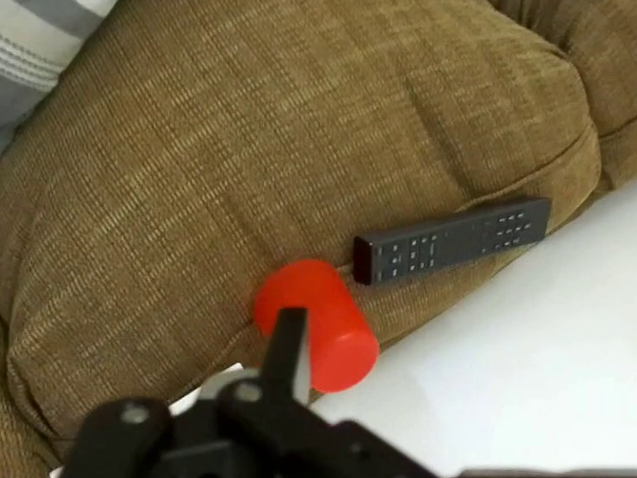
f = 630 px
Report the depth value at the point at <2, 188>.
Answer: 52.1cm
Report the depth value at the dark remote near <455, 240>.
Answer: 51.4cm
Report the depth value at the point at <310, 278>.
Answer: 47.6cm
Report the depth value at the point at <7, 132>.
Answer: 51.2cm
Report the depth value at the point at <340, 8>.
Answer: 52.3cm
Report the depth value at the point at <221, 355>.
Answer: 49.9cm
